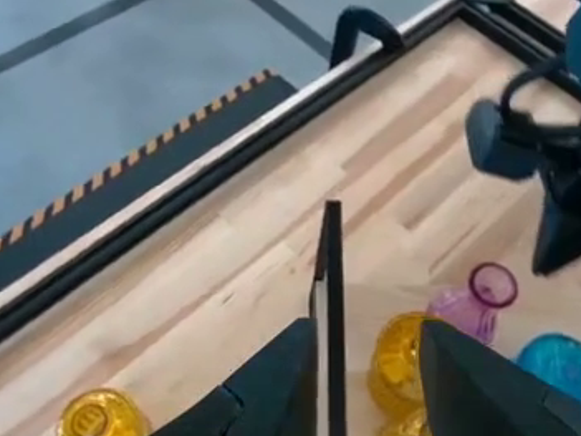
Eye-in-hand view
Question: How far away does point (492, 231) sit from the point where this was shot?
Answer: 59.3 cm.

Question: Give the range difference of point (43, 403) relative to point (575, 211).
Answer: It's 17.1 cm deeper.

Question: How far away does point (369, 153) sit from the point where this was shot?
Answer: About 64.5 cm from the camera.

Question: How far does the camera sit from point (429, 30)?
Answer: 75.6 cm.

Question: Seen from the camera, which is farther off, point (341, 426) or point (272, 325)?
Answer: Point (272, 325).

